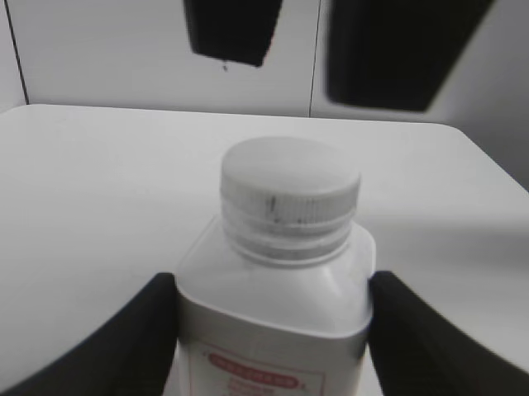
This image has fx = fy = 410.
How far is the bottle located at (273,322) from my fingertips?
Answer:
I estimate 2.8 cm.
